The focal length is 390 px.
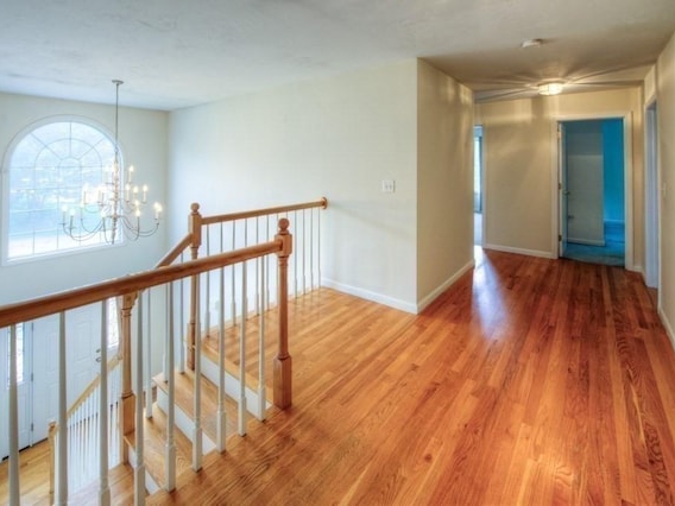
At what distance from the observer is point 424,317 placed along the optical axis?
3.62m

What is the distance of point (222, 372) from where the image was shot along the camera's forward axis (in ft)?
6.15

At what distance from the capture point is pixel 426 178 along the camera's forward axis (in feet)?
12.4

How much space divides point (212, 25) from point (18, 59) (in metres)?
2.07

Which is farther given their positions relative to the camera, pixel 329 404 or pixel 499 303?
pixel 499 303

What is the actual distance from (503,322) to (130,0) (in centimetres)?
368

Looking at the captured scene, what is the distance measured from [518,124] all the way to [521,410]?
496 cm

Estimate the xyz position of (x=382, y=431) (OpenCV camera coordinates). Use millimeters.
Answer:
(230, 935, 2032)

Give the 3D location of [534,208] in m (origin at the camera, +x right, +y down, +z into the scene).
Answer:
(2.96, -0.67, 5.98)

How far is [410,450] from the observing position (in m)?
1.90

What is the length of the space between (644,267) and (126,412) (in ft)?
18.2

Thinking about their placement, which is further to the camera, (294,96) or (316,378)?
(294,96)

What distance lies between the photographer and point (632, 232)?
513cm

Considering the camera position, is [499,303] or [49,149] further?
[49,149]

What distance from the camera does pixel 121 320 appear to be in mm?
2111

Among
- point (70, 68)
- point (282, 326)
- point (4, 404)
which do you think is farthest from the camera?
point (4, 404)

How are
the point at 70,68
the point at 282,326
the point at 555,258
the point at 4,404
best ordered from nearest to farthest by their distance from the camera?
1. the point at 282,326
2. the point at 70,68
3. the point at 4,404
4. the point at 555,258

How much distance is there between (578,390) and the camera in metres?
2.43

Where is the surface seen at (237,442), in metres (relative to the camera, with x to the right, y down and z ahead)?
(-0.51, 0.96, 1.94)

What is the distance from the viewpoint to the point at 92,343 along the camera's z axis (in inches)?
212

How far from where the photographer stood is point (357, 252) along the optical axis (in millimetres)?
4087

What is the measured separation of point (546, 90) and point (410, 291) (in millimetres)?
3046

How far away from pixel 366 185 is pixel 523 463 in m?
2.73
